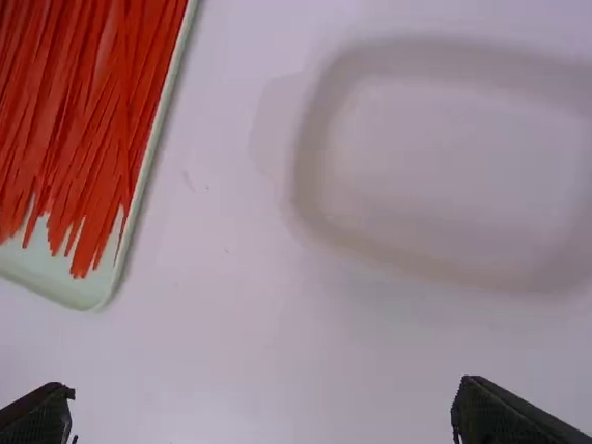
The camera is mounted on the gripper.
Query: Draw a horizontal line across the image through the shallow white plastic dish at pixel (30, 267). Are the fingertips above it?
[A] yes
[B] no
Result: [B]
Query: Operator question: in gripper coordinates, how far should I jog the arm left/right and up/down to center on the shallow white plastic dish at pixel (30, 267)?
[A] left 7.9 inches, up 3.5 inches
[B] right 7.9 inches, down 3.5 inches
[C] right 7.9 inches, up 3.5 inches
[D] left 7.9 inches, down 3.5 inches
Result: [D]
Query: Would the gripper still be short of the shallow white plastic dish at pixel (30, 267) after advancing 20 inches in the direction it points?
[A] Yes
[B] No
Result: [B]
